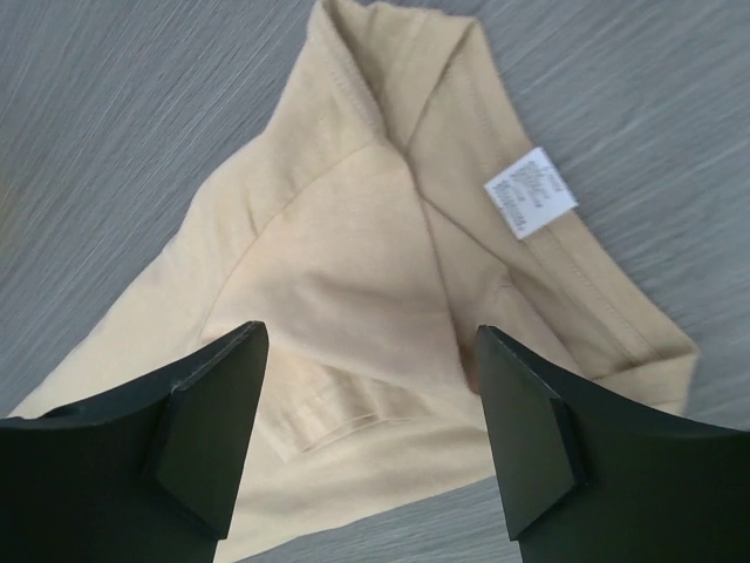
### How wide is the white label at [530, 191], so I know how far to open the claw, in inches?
About 1.2 in

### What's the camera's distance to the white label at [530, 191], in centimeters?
About 20.5 cm

